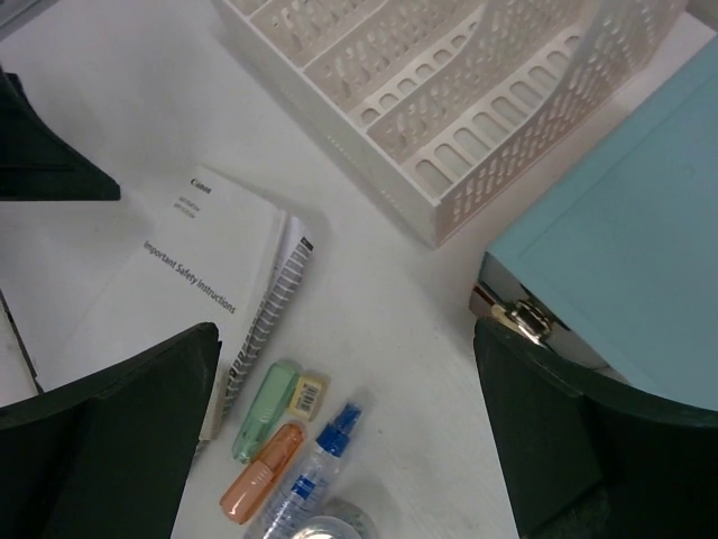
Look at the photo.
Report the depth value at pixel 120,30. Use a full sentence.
Along the camera's viewing axis, pixel 120,30 is 0.526 m out.
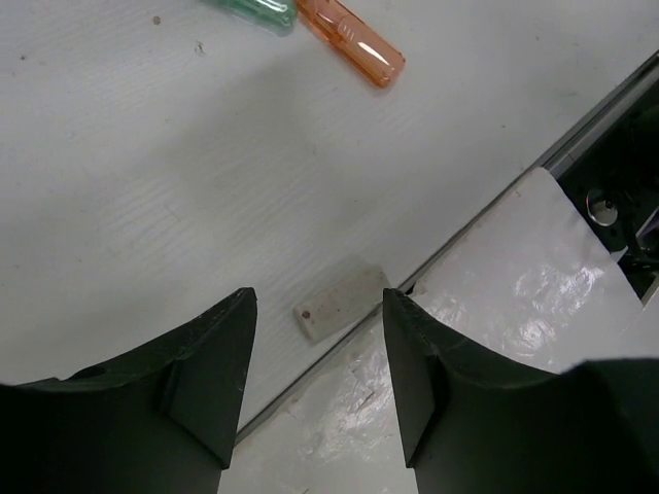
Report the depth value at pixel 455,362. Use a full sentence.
Along the camera's viewing axis, pixel 455,362 is 0.077 m out.
